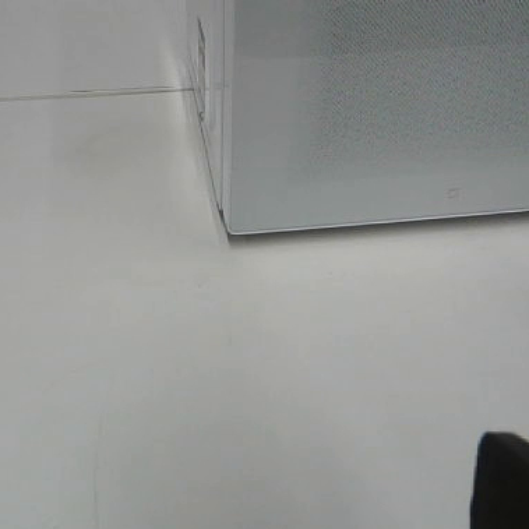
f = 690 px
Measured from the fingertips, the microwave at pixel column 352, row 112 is 38.8 centimetres away.
